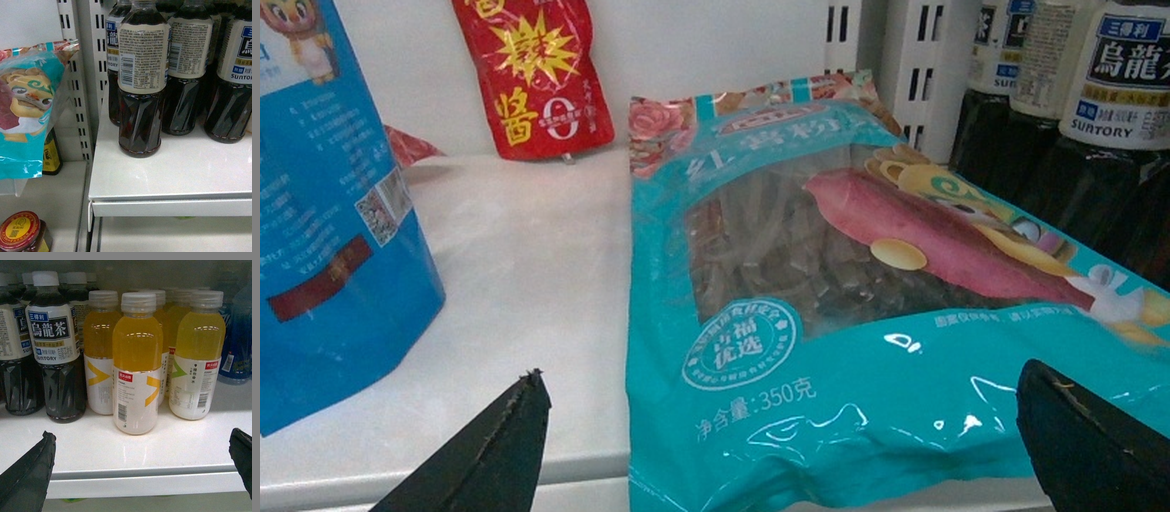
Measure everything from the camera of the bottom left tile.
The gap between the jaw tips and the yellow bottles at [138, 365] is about 15.8 cm.
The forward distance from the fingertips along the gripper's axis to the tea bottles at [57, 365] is 18.0 cm.
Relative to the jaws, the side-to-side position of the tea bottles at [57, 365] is 9.6 cm to the left.
